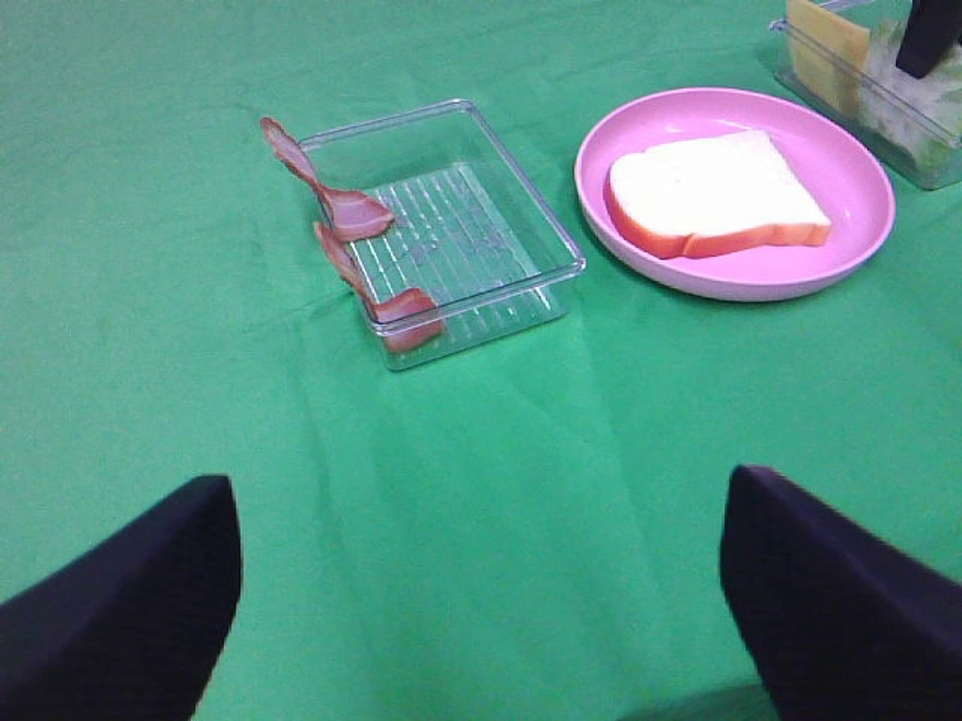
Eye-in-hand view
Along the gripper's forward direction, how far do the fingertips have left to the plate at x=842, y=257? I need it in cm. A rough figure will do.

37

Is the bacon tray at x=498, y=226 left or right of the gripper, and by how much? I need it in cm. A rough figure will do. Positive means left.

-2

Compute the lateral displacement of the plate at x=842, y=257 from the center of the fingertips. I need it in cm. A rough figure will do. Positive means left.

-24

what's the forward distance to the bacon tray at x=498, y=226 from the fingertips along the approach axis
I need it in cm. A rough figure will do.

42

